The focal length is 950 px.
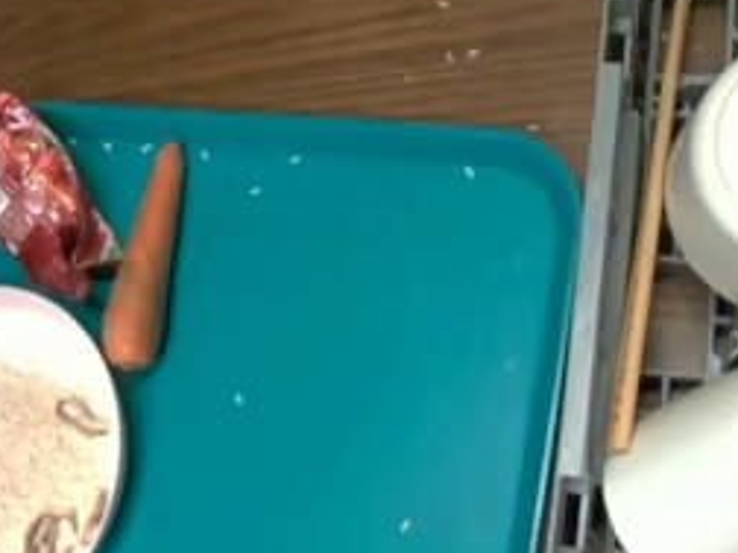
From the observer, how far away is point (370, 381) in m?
0.47

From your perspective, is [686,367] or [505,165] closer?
[686,367]

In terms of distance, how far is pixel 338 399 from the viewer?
0.47 meters

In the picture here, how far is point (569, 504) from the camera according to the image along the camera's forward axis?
0.34m

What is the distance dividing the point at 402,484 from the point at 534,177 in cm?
16.2

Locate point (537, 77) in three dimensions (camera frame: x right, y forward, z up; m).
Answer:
(0.087, 0.486, 0.102)

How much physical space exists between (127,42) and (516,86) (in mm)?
240

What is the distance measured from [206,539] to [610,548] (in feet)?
0.65

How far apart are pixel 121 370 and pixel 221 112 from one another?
0.484ft

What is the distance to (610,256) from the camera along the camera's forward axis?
0.36 metres

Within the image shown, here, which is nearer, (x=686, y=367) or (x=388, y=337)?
(x=686, y=367)

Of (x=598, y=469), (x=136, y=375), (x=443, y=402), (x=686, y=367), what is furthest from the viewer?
(x=136, y=375)

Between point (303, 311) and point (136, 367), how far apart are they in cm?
8.8

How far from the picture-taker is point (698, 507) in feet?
1.04

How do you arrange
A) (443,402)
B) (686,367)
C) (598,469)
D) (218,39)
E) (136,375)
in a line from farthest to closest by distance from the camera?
(218,39)
(136,375)
(443,402)
(686,367)
(598,469)

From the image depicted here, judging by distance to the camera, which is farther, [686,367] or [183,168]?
[183,168]

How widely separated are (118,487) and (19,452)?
0.06 m

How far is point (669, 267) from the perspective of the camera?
426mm

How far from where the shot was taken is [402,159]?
0.49 meters

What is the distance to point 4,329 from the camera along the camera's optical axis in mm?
530

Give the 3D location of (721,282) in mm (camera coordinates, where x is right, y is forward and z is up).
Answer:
(139, 364, -2)

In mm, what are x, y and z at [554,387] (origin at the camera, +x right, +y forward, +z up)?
(85, 425, -50)

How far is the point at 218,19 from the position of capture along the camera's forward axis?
56.1 cm
